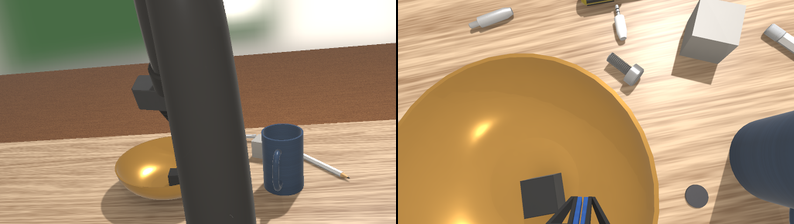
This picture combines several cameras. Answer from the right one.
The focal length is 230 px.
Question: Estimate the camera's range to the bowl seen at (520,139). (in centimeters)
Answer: Approximately 20.9 cm

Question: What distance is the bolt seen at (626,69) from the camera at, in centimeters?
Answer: Approximately 20.5 cm

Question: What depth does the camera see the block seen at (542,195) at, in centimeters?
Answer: Approximately 17.0 cm

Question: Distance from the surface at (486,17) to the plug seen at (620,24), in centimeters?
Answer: Approximately 13.4 cm

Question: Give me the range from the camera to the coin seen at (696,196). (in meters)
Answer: Approximately 0.191 m

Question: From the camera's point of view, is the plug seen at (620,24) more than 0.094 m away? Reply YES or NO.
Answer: YES

